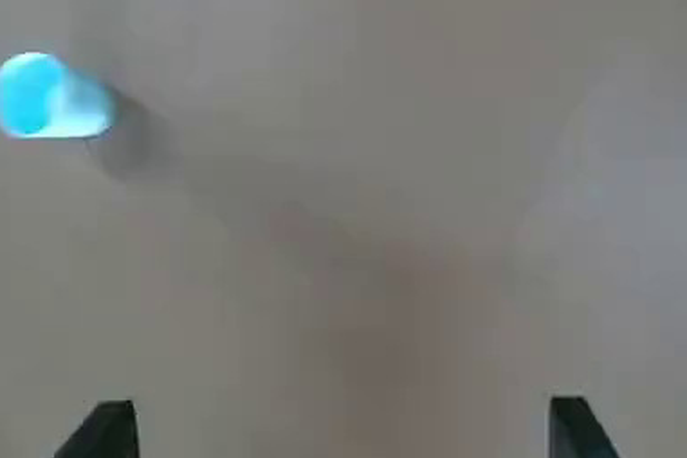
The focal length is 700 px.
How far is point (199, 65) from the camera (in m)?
0.678
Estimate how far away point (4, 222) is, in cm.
71.5
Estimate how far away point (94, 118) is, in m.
0.662
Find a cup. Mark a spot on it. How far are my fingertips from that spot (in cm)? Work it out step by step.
Where the fingertips would meet: at (350, 402), depth: about 15.6 cm
Cup: at (44, 101), depth: about 64.2 cm
Ahead = object depth - fingertip depth = 64.2 - 15.6 = 48.6 cm
Right of the fingertips: about -30.9 cm
Down from the fingertips: about -10.7 cm
Straight-line distance = sqrt(ahead^2 + right^2 + down^2) = sqrt(48.6^2 + (-30.9)^2 + (-10.7)^2) = 58.6 cm
